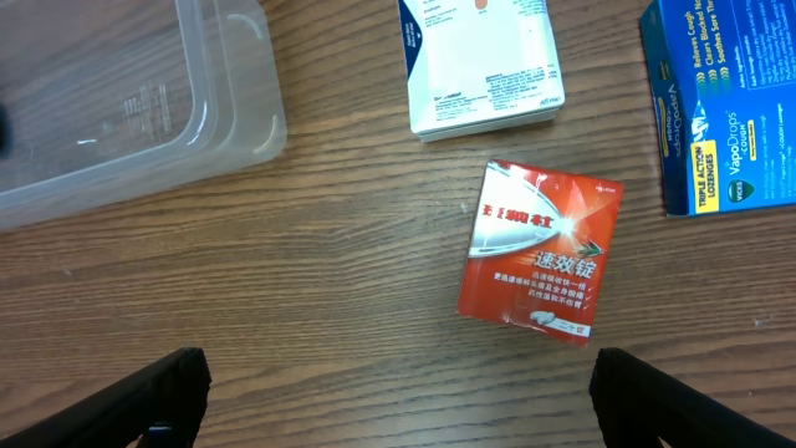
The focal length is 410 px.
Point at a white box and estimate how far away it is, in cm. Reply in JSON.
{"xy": [479, 56], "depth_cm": 21.0}
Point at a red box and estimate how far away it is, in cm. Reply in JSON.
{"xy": [540, 254], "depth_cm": 21.0}
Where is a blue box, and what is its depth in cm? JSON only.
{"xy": [720, 106], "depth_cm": 18.8}
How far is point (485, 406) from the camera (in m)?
0.251
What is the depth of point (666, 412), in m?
0.068
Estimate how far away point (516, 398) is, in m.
0.247
